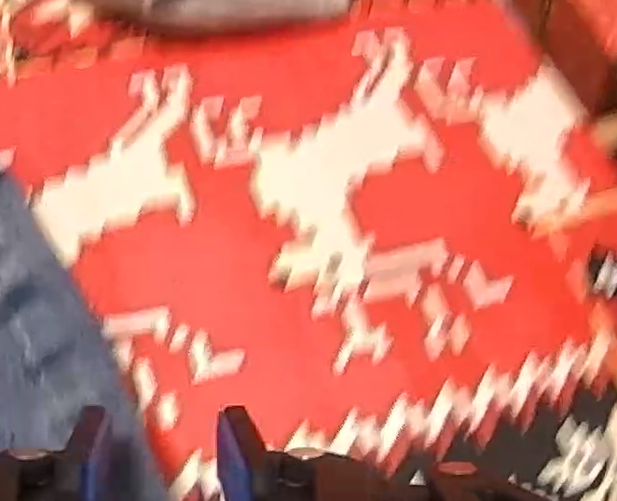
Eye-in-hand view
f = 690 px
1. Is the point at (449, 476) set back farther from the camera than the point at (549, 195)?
No
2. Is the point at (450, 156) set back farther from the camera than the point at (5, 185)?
Yes
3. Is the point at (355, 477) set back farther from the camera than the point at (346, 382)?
No
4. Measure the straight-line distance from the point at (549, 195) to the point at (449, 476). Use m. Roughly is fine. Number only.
0.24
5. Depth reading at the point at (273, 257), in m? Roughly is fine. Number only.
0.27
